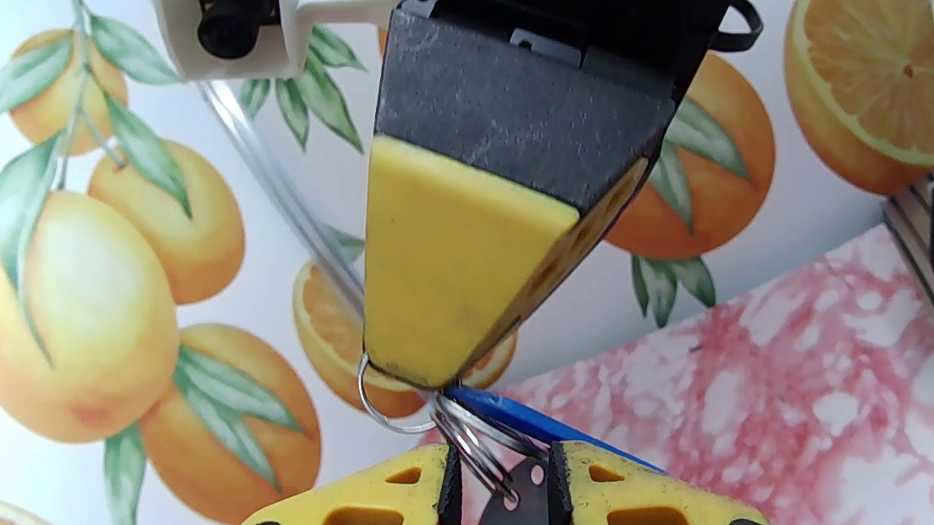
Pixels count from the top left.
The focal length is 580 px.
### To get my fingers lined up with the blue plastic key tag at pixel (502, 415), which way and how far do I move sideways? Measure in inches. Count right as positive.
0.2

